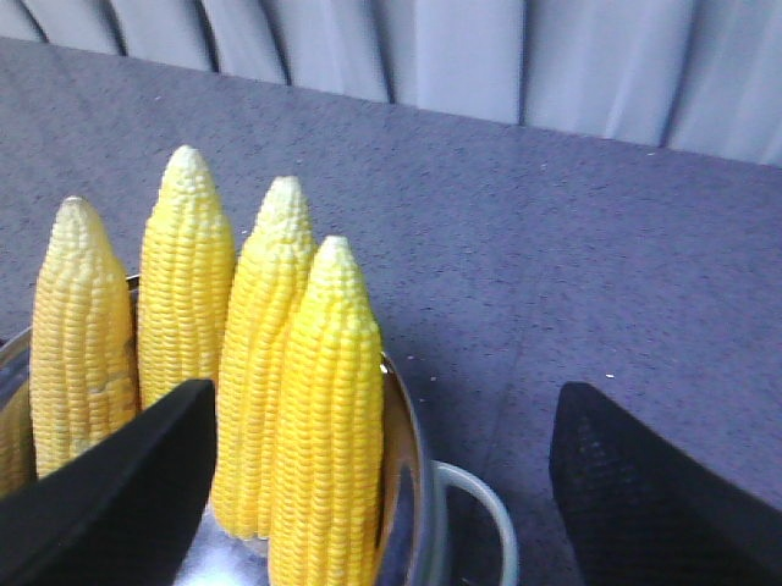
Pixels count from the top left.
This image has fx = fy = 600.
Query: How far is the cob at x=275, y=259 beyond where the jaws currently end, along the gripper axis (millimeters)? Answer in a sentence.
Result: Only counting the approach direction, the cob at x=275, y=259 is forward of the fingertip plane by 150 mm.
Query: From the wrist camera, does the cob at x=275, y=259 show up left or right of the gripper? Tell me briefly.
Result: The cob at x=275, y=259 is positioned to the gripper's left.
